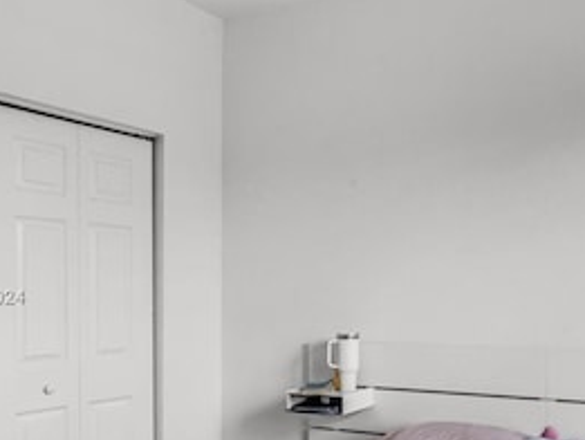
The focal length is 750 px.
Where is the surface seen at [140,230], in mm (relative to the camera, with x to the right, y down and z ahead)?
(-682, 61, 3737)

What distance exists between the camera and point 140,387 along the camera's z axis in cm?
366

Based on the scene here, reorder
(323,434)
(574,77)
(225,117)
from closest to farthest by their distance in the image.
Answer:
1. (574,77)
2. (323,434)
3. (225,117)

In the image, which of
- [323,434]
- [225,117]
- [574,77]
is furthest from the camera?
[225,117]

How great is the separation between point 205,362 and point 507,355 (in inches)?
63.9

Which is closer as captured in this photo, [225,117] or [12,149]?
[12,149]

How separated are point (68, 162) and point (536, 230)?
6.56 feet

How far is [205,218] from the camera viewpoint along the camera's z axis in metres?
3.95

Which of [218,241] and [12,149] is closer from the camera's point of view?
[12,149]

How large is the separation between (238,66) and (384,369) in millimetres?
1747

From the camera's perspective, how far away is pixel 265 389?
3.76 metres

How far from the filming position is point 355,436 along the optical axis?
3344 millimetres

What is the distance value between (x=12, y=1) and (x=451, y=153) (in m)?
1.79

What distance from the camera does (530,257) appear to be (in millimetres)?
2959

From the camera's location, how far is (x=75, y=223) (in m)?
3.47

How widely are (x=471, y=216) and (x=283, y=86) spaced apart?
1.24 metres

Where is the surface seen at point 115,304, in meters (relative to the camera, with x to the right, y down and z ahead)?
(-0.77, 0.39, 3.60)

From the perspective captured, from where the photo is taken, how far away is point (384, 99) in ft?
11.4

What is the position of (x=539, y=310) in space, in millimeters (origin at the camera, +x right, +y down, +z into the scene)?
(999, 365, 2906)

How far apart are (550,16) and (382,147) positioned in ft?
3.04

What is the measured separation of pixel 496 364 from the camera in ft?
9.70

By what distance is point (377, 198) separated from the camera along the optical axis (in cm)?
344

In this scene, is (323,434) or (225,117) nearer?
(323,434)
